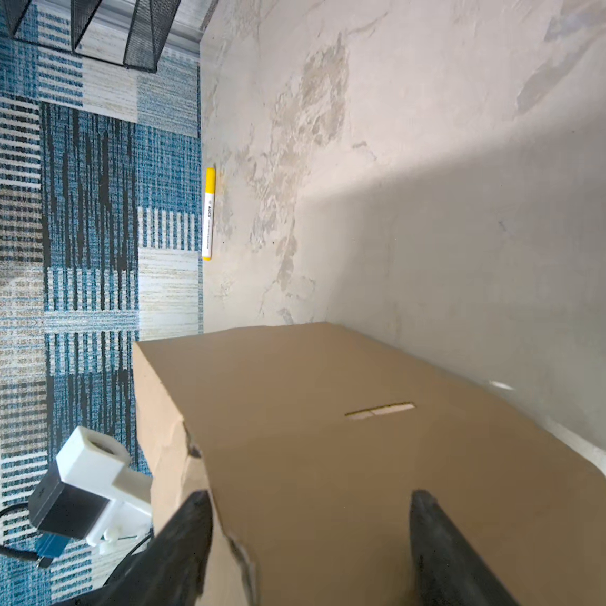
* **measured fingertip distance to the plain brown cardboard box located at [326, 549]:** 8 mm
